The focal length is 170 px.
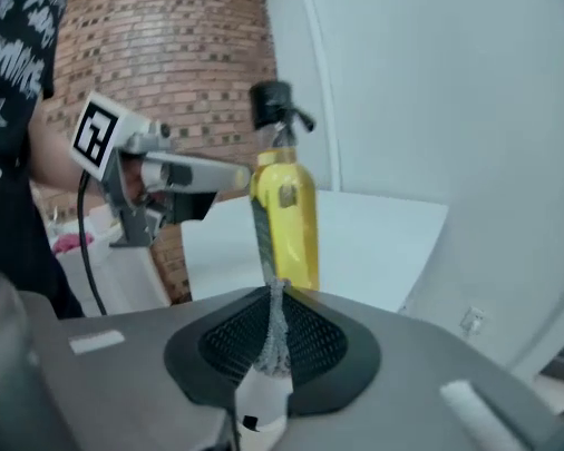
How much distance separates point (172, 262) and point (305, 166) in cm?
83.2

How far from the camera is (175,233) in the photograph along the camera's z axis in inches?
28.36

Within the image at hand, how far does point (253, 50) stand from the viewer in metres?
0.647

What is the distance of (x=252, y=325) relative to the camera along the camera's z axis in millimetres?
88

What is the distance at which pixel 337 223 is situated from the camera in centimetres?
37.8

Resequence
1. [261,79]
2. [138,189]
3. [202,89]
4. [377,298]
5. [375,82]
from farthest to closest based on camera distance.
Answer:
[261,79] > [202,89] > [375,82] > [377,298] > [138,189]

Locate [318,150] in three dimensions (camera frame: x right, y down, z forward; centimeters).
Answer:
(16.9, -34.3, 71.7)

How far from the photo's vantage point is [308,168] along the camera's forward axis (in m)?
0.815

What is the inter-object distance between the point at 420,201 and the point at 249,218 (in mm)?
521

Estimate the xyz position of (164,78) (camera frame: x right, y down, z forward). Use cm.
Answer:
(-55.8, -67.1, 50.8)

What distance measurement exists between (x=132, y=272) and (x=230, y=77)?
3.314ft

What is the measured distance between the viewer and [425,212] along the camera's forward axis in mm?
337

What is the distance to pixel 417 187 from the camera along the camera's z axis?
1.358 feet

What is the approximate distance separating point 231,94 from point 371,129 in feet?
2.321

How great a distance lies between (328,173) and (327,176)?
0.70 inches

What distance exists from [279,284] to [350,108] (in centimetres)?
66.4

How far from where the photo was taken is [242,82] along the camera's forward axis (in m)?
0.695

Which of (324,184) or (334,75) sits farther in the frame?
(324,184)

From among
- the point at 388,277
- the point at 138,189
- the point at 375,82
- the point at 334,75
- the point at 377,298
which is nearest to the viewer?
the point at 138,189

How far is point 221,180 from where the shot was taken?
140mm

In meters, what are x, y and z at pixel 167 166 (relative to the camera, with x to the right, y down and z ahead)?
(-0.095, -0.047, 0.118)

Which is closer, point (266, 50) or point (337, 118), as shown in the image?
point (337, 118)

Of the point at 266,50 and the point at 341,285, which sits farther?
the point at 266,50
